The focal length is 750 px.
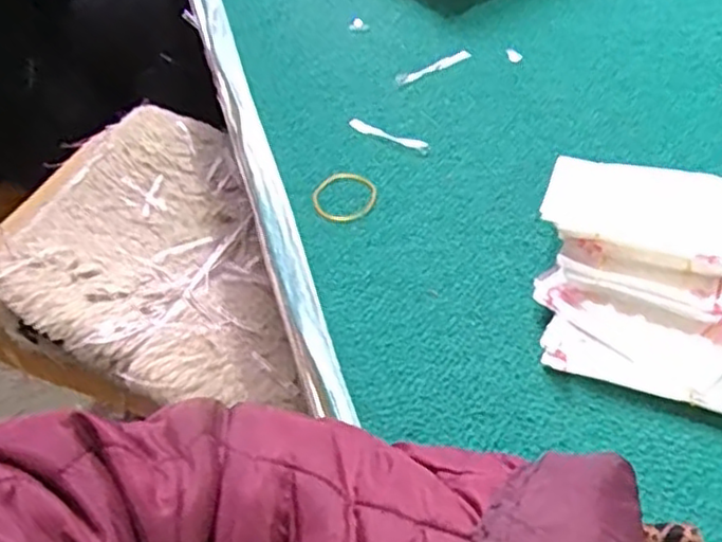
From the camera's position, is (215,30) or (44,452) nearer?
(44,452)

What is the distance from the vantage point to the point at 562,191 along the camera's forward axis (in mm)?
413

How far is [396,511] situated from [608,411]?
14.4 centimetres

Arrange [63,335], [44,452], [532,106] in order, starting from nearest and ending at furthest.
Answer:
[44,452]
[532,106]
[63,335]

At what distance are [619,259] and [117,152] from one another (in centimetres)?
58.3

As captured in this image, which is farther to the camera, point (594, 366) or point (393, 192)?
point (393, 192)

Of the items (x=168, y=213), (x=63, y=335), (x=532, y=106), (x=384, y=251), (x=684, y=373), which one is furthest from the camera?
(x=168, y=213)

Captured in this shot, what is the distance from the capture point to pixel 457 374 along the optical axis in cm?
38.7

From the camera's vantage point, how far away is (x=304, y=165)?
0.518m

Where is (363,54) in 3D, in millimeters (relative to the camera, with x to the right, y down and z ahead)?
(2, -176, 608)

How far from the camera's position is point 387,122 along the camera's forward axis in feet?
1.793

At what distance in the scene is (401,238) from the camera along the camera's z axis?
45.7cm

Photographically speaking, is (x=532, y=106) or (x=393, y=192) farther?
(x=532, y=106)

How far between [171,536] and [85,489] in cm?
3.3

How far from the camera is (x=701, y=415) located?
35.3cm

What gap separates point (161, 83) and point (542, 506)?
1.016 metres

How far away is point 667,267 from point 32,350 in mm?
549

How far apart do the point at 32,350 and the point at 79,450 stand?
46.1 centimetres

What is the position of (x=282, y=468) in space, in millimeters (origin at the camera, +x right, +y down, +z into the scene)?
(-30, 75, 287)

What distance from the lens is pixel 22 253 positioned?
701 millimetres

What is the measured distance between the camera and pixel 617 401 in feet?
1.195

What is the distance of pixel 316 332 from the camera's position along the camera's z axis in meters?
0.412

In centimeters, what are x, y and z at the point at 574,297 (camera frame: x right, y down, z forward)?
(11.5, 1.5, 39.6)
